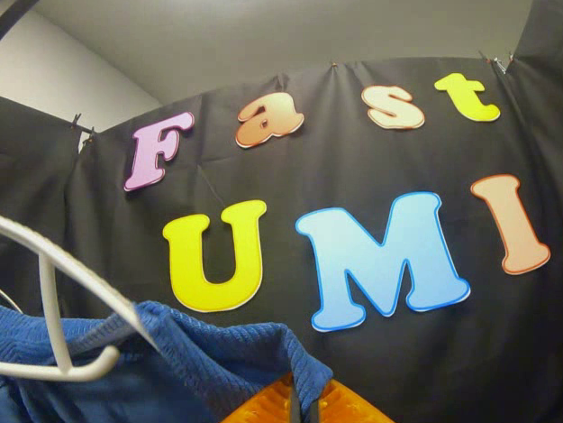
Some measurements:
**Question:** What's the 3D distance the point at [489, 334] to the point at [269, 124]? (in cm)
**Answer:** 93.0 centimeters

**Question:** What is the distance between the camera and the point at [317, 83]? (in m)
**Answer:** 0.959 meters

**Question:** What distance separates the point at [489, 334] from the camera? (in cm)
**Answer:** 47.9 centimeters

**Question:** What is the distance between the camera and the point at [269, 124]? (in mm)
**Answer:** 921 millimeters

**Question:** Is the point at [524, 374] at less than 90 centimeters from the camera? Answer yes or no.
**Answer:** Yes

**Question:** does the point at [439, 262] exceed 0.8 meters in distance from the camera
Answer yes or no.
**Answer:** No

